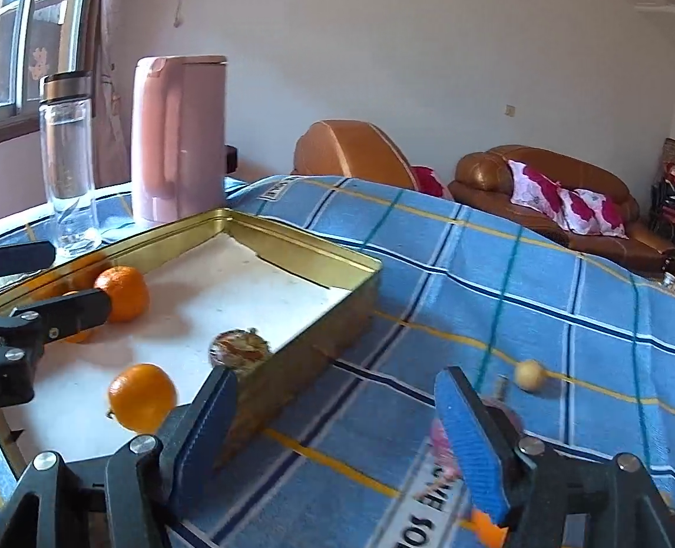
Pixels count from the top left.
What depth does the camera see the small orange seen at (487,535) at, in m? 0.124 m
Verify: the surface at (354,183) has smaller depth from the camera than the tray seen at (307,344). No
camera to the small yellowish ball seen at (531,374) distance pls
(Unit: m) 0.232 m
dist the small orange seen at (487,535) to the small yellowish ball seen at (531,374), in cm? 13.8 cm
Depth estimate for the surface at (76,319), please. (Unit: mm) 127 mm
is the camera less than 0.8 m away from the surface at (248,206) Yes
